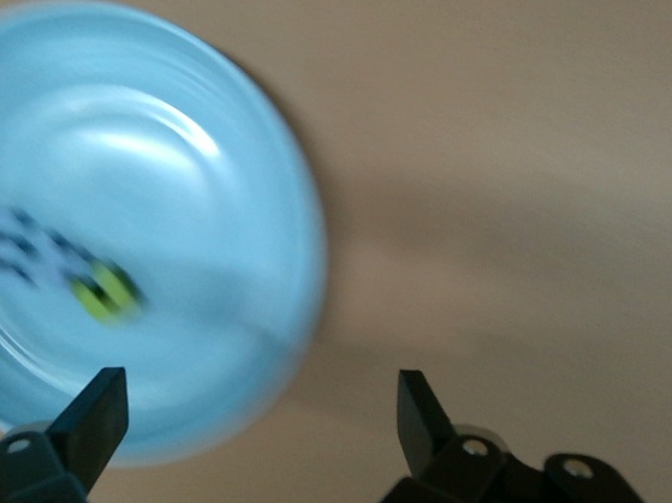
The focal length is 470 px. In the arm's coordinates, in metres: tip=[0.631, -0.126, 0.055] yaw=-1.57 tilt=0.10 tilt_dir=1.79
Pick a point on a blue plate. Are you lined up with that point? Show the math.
Blue plate: pixel (112, 203)
Going straight down, the gripper lands at: (275, 355)
Offset right in the image: about -0.075 m
Offset up in the image: about 0.065 m
Image right, in the arm's axes = (cos(yaw), sin(yaw)) = (cos(-1.57), sin(-1.57)) = (0.001, -1.000)
Image up, in the arm's axes = (-sin(yaw), cos(yaw)) = (1.000, 0.001)
Move = offset right * image right + offset up * image up = -0.075 * (0.001, -1.000) + 0.065 * (1.000, 0.001) = (0.065, 0.075) m
Target = tip + move = (0.631, -0.126) + (0.065, 0.075) = (0.696, -0.051) m
Distance to move = sqrt(0.065^2 + 0.075^2) = 0.099 m
Lined up (within 0.02 m)? 0.099 >= 0.02, so no
